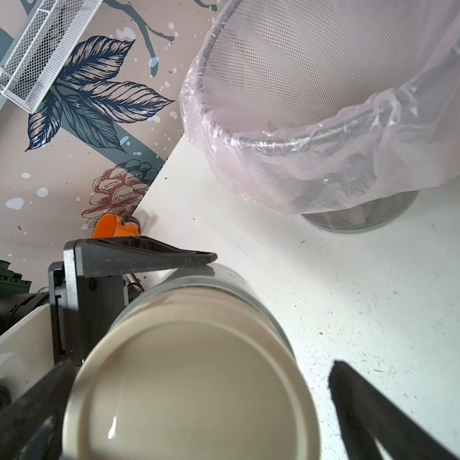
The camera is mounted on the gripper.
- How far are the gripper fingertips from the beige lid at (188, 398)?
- 12 mm.
